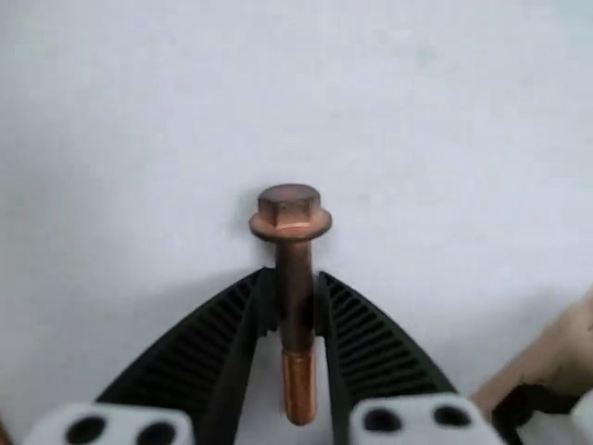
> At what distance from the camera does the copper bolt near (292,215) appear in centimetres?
11.3 centimetres
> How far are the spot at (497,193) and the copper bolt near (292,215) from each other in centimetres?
6.0 centimetres
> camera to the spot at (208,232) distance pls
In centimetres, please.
12.6 centimetres
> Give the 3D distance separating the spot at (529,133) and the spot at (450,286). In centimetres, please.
4.9 centimetres
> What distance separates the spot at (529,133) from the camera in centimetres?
11.6 centimetres
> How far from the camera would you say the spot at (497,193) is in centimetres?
12.1 centimetres
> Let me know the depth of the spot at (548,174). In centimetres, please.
11.9 centimetres
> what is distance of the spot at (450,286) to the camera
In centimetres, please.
12.9 centimetres
